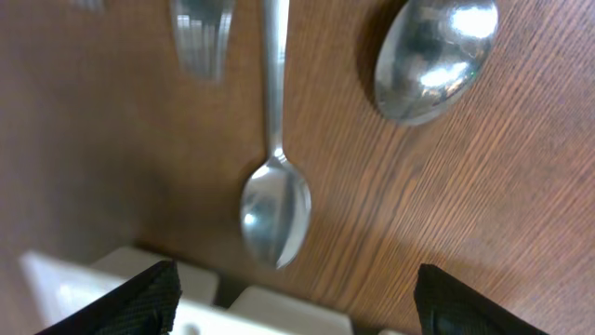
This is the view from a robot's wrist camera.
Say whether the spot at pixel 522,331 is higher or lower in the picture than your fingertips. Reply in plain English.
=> In the picture, the spot at pixel 522,331 appears lower than the fingertips.
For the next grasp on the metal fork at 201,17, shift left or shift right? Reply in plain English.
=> To center on the metal fork at 201,17, the arm must translate left.
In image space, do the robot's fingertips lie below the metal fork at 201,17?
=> Yes.
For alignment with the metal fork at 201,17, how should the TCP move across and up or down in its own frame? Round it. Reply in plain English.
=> Aligning the claw with the metal fork at 201,17 in gripper coordinates takes 2in left and 3in up.
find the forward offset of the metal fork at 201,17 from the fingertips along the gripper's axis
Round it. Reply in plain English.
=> The approach-axis offset between the TCP and the metal fork at 201,17 is 4in.
